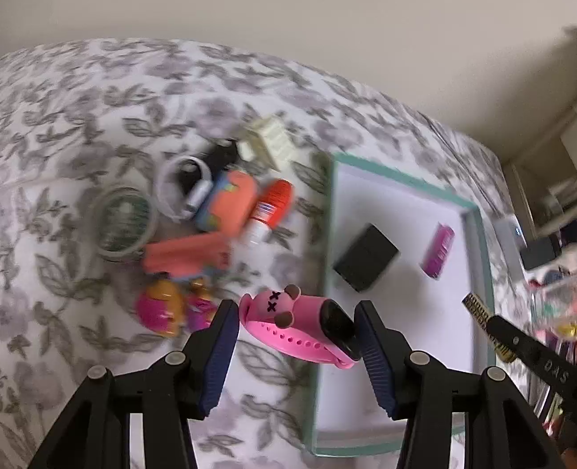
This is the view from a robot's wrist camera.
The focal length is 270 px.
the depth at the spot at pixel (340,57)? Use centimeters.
39.1

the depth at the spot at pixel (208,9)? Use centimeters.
32.4

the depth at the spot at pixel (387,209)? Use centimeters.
30.6

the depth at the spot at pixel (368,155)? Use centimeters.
33.8

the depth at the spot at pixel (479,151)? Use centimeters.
44.8

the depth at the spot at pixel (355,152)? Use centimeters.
33.3

